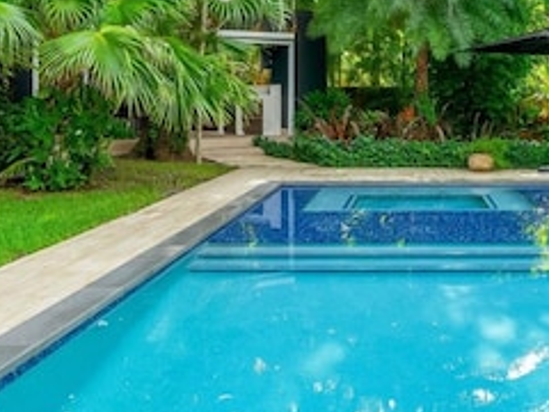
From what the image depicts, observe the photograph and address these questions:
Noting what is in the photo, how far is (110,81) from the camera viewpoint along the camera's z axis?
8475 millimetres

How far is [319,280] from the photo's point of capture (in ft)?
22.4

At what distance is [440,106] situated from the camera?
1737 centimetres

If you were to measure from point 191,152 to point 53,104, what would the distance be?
19.8 feet

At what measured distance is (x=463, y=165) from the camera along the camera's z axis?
48.8ft

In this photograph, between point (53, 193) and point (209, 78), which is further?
point (53, 193)

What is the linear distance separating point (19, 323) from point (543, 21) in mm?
15701

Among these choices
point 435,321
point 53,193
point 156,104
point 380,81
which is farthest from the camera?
point 380,81

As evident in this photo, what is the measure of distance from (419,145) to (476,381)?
37.0ft

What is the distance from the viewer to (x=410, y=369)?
4.55 m

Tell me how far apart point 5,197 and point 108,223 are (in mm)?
2160

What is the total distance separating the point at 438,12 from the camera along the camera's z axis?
14602mm

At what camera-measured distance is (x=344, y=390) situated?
14.2 feet

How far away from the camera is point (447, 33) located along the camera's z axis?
47.2 feet

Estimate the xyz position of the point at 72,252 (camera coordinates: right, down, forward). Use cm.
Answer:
(-168, 37, 732)

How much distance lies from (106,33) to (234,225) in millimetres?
2525

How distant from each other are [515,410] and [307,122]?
14049 mm

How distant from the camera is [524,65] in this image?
56.0 ft

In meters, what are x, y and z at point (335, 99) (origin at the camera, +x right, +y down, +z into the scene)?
(1.40, -2.43, 18.15)

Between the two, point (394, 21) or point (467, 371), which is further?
point (394, 21)

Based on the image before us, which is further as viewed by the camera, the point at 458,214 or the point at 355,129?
the point at 355,129

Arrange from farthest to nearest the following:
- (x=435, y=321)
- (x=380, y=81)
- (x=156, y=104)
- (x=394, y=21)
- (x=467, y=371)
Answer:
(x=380, y=81) > (x=394, y=21) > (x=156, y=104) > (x=435, y=321) > (x=467, y=371)

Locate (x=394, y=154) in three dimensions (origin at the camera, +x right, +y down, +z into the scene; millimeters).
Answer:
(2330, -992, 15324)
